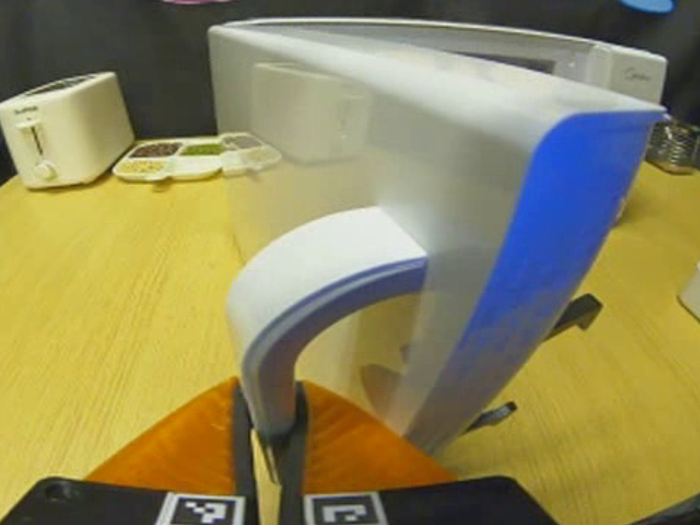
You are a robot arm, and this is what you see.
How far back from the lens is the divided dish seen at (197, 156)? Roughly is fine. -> Close to 23 inches.
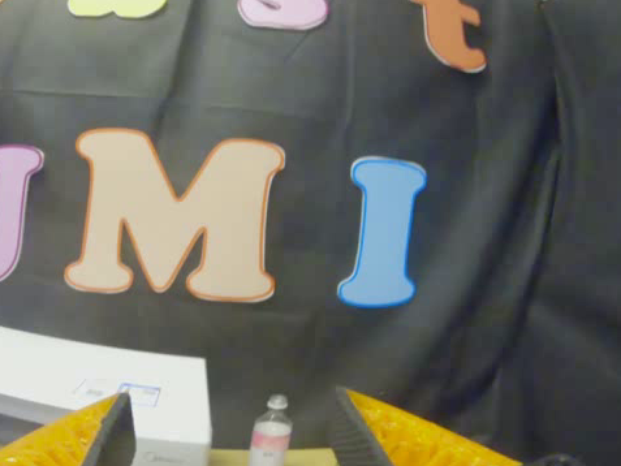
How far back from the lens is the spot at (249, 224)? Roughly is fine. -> Close to 28 inches.
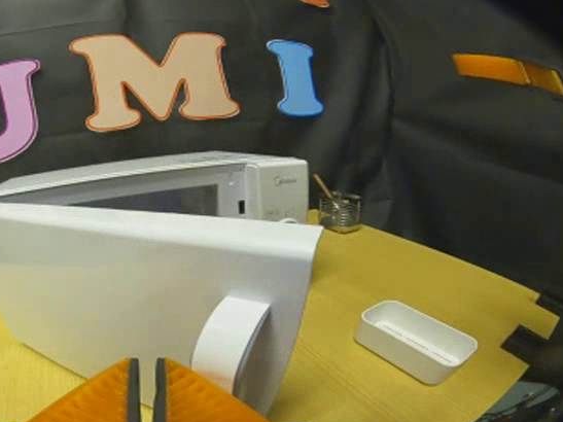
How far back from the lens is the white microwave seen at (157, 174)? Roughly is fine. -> Close to 14 inches.
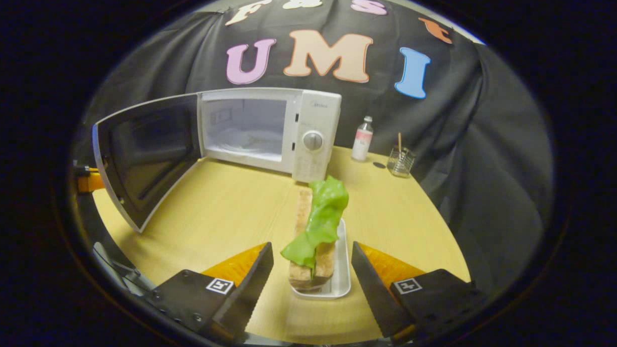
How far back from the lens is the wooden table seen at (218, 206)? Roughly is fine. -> Close to 12 inches.
